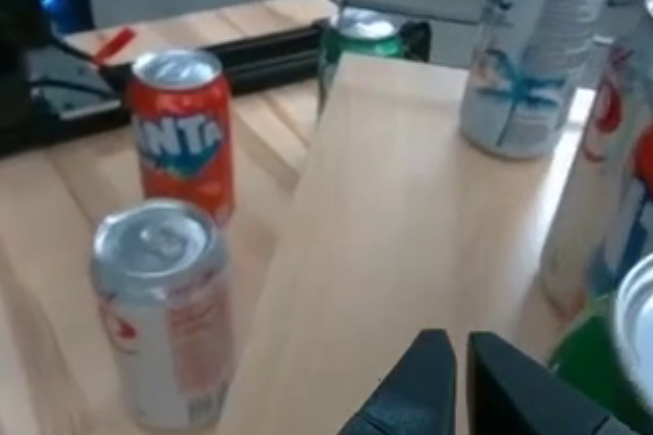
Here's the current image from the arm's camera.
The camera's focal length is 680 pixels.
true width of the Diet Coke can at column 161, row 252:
5.8 cm
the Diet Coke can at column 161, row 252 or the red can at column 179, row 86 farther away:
the red can
